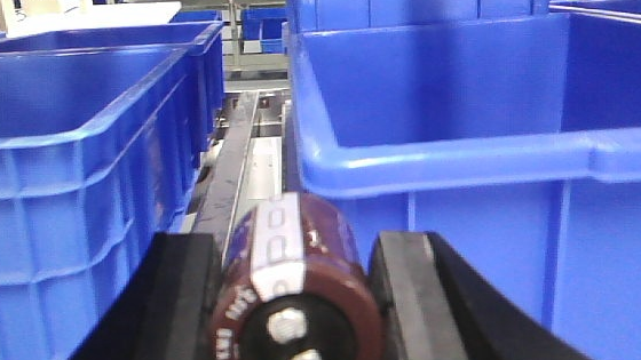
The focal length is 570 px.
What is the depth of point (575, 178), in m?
0.244
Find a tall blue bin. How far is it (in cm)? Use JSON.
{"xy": [56, 152], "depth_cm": 29.4}
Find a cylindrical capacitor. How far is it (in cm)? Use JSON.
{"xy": [295, 327], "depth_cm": 9.7}
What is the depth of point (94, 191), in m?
0.321
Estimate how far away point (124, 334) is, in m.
0.085
